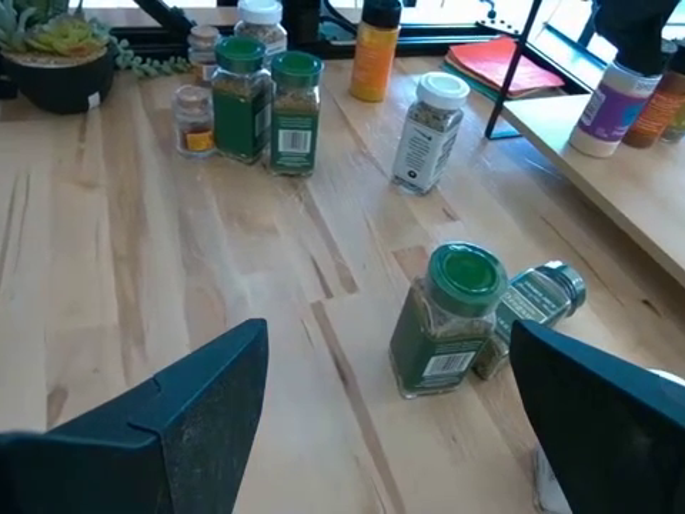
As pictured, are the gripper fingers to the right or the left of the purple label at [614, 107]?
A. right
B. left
B. left
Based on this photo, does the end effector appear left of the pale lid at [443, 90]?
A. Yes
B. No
A. Yes
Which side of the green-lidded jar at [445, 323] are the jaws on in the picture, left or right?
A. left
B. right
A. left
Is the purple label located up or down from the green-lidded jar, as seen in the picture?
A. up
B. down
A. up
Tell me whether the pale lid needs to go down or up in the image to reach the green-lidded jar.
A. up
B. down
B. down
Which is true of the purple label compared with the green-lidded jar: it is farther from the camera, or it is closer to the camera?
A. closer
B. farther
B. farther
